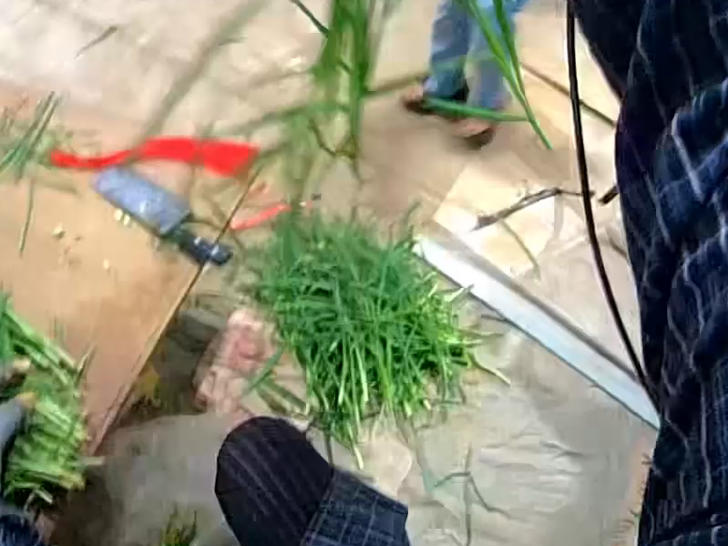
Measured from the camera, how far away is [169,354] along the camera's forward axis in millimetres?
1064

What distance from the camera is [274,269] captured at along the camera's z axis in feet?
3.919

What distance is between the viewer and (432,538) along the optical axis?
94.5cm

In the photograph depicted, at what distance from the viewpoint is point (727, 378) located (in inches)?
6.50

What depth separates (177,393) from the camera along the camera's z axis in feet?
3.327

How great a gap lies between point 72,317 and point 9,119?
17.96 inches

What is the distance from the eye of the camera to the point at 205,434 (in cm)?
83.0

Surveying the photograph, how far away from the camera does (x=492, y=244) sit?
4.626 feet

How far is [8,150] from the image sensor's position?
2.565 ft

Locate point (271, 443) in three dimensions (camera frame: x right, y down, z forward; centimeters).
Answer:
(-8.8, 17.0, 53.1)

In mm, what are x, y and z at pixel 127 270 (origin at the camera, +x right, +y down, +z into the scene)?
(-320, 2, 716)

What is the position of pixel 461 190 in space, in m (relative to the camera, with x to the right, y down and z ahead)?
(0.265, -0.215, 1.476)

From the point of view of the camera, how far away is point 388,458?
1026 millimetres
